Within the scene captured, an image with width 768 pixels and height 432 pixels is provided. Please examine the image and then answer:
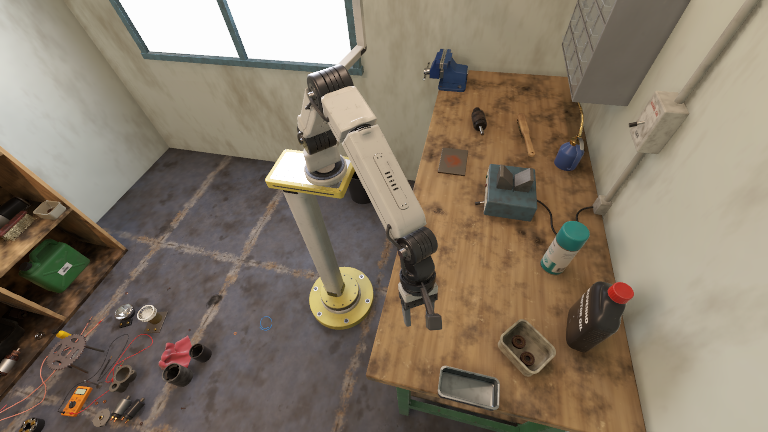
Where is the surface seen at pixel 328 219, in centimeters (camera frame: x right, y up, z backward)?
(-37.9, -2.4, -223.7)

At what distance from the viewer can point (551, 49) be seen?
5.021ft

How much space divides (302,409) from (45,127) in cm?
222.9

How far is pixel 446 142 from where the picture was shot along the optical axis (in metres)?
1.32

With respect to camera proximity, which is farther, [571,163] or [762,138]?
[571,163]

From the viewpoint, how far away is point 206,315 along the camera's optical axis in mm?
1852

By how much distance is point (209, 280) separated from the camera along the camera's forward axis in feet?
6.53

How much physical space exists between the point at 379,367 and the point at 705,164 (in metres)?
0.83

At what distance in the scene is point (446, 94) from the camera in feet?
5.04

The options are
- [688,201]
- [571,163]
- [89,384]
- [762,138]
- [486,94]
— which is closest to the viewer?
[762,138]

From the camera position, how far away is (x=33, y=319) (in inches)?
73.54

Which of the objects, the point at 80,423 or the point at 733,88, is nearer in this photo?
the point at 733,88

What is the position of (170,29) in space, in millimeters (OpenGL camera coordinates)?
(-1251, 1092, -1917)

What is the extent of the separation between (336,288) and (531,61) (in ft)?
4.86

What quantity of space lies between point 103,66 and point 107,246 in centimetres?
122.0

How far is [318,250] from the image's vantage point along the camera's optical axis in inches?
54.88

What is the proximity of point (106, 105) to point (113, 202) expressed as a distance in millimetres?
690

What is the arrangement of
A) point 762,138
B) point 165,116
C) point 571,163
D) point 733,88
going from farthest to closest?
point 165,116 → point 571,163 → point 733,88 → point 762,138

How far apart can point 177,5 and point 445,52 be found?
149.3cm

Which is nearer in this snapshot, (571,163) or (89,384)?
(571,163)

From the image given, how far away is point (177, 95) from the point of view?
232.9cm

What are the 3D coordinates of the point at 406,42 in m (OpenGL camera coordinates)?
(0.114, 0.882, -1.664)

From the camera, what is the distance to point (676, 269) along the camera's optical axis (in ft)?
2.28
